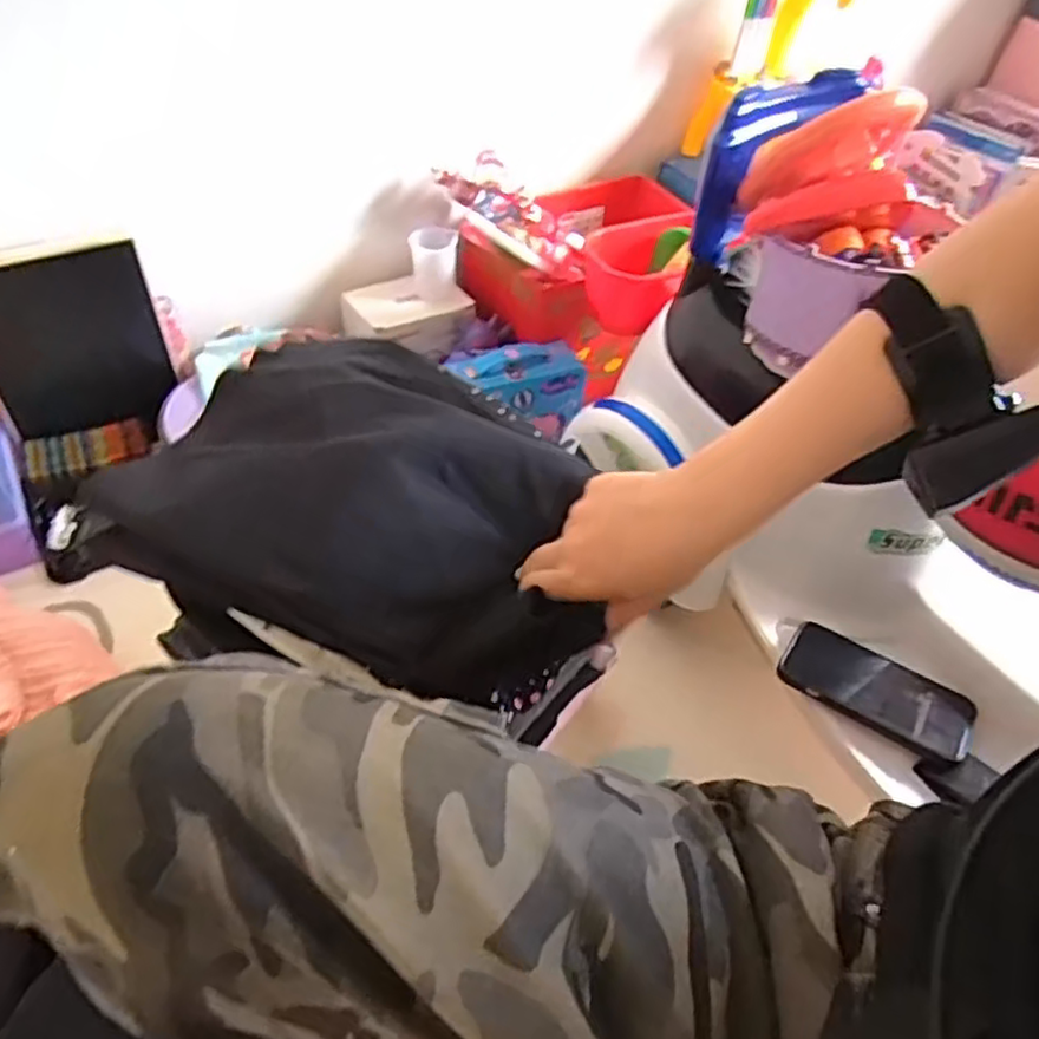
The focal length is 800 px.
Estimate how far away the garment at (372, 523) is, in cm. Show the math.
Edges: (146, 456), (595, 645)
Real size ≈ 33.1 cm
Size in the image = √((595 − 146)² + (645 − 456)²) = 487 px
Depth = focal length × real size / size in the image = 800 × 33.1 / 487 = 54.4 cm
